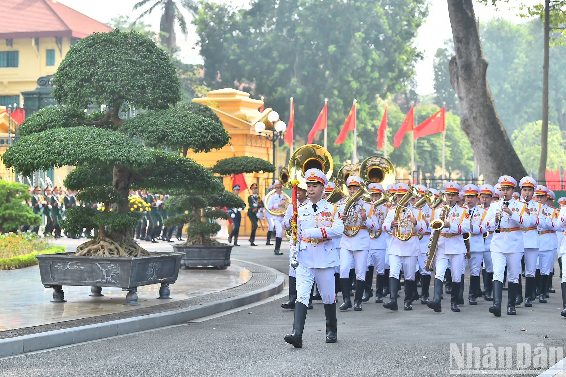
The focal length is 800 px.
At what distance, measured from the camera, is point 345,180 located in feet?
52.1

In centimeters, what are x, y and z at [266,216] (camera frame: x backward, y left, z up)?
(-2462, 51, -84)

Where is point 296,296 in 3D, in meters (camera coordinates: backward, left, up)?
(-11.77, -0.19, -1.58)

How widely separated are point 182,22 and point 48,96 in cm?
2930

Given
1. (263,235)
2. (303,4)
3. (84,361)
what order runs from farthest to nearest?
1. (303,4)
2. (263,235)
3. (84,361)

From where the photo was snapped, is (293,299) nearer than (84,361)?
No

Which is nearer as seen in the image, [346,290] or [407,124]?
[346,290]

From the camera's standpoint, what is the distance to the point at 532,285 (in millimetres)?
12008

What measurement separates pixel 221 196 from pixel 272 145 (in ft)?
47.1

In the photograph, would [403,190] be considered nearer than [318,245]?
No

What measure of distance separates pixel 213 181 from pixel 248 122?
16566 millimetres

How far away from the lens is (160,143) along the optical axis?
12.0m

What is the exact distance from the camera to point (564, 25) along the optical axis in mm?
30750

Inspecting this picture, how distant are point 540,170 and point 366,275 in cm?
1436

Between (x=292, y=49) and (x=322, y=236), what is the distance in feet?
129

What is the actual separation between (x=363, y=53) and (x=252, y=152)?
1910 cm

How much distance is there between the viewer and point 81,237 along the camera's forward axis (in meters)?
27.3

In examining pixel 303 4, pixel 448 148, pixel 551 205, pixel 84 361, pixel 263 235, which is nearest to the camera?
pixel 84 361

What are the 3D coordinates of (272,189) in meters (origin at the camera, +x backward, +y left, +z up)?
(-22.20, 0.30, -0.03)

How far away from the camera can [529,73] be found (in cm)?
7681

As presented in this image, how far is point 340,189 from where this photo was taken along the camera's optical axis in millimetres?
12703

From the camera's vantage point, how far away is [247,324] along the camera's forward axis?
10.1 meters

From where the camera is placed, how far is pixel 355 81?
46469 mm
